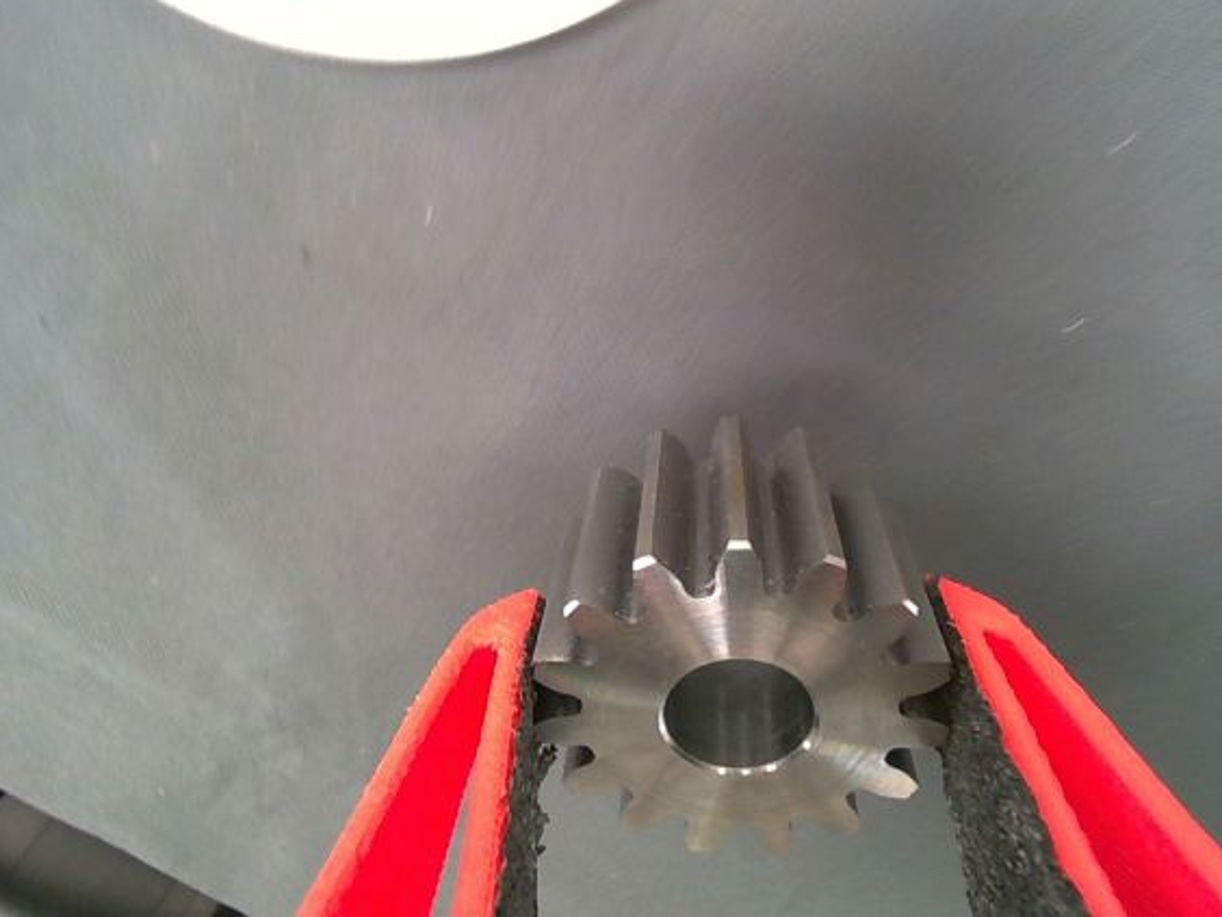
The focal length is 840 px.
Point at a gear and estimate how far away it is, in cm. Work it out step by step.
Position in the image: (731, 692)
Edges: (542, 635), (937, 635)
Span in the image = 937 - 542 = 395 px
True span ≈ 3.8 cm
Depth = focal length * true span / span in the image = 840 * 3.8 / 395 = 8.1 cm
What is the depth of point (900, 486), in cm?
13.2
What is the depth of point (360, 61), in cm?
11.4
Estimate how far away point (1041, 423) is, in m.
0.125
